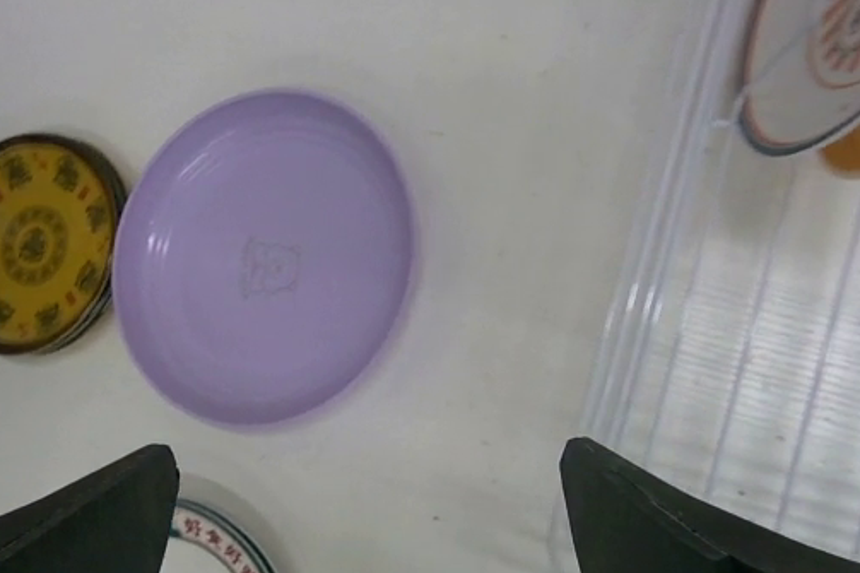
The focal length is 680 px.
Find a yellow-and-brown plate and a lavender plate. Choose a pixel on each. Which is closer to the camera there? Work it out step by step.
Yellow-and-brown plate: at (29, 216), depth ≈ 45.8 cm
Lavender plate: at (264, 242), depth ≈ 41.0 cm
Compare the depths: 41.0 < 45.8
Closer: lavender plate
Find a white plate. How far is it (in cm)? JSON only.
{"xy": [842, 33], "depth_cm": 23.9}
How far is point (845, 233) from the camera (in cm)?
31.2
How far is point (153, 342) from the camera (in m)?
0.414
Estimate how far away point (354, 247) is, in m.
0.389
